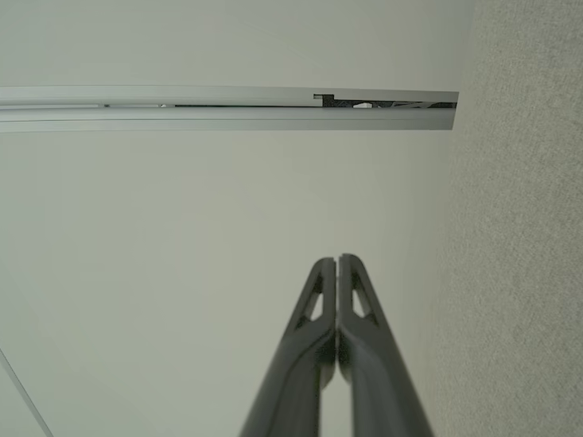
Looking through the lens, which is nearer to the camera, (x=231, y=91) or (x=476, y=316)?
(x=476, y=316)

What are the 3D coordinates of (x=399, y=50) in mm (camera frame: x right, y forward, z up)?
(172, 615, 267)

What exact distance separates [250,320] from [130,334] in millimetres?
269

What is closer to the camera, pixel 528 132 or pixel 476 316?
pixel 528 132

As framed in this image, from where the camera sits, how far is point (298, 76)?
2.133 ft

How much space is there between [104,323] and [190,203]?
364mm

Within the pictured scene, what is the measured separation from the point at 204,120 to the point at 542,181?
1.908 feet

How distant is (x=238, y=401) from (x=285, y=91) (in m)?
0.741

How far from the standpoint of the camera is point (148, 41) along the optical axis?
2.129ft

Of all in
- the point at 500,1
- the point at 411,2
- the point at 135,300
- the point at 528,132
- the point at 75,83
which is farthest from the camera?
the point at 135,300

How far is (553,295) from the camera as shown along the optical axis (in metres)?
0.198

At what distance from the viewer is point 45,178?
2.495 ft

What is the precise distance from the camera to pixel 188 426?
1.018 metres

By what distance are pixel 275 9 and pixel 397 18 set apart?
0.610 ft

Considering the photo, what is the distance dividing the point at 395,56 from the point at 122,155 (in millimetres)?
499

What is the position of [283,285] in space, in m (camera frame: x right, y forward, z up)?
(-0.016, 0.818, -0.140)

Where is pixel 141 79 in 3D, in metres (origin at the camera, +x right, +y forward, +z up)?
(-0.244, 0.678, 0.227)

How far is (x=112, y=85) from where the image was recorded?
686mm

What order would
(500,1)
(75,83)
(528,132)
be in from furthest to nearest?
(75,83), (500,1), (528,132)

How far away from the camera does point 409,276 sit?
30.83 inches

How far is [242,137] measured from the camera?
2.295 ft

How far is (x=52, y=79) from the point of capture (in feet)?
2.267

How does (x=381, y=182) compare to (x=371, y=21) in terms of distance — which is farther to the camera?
(x=381, y=182)
